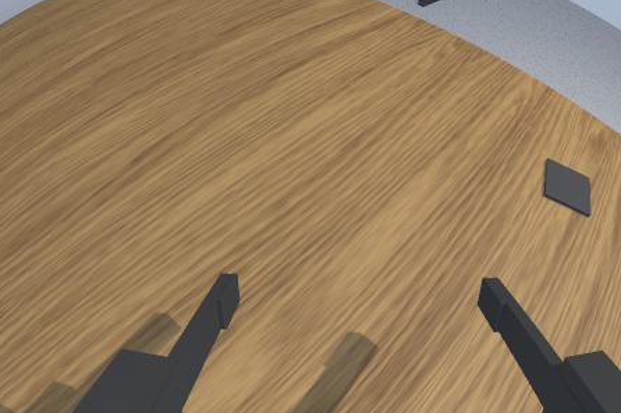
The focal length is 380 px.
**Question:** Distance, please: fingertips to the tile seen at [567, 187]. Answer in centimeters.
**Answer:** 22.3 centimeters

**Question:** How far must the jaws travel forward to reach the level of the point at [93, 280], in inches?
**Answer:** 1.4 inches

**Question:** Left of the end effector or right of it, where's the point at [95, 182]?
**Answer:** left

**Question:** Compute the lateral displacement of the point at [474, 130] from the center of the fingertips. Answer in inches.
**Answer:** 4.2 inches right

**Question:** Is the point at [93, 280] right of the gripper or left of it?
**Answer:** left

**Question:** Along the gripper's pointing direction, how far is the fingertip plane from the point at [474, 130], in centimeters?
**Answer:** 17.6 centimeters

